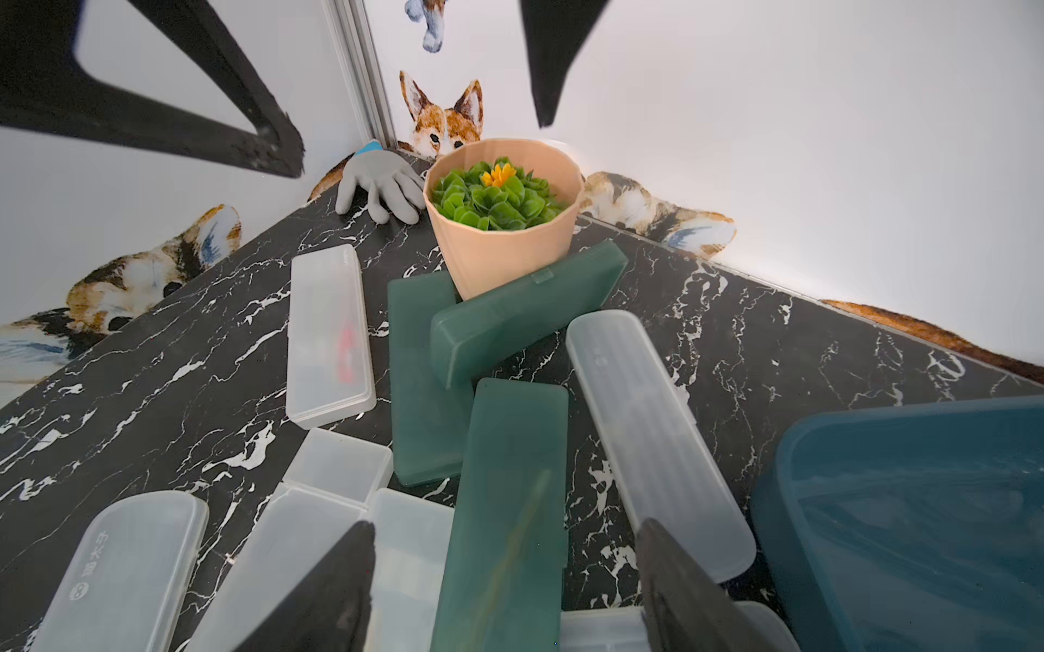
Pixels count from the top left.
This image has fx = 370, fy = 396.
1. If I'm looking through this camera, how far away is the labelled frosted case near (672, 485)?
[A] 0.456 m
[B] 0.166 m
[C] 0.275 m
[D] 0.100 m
C
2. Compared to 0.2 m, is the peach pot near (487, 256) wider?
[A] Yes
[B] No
B
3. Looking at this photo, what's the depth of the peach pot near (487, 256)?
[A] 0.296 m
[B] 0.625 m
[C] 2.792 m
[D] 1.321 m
A
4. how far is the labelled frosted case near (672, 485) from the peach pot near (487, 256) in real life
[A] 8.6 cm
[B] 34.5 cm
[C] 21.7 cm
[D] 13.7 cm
C
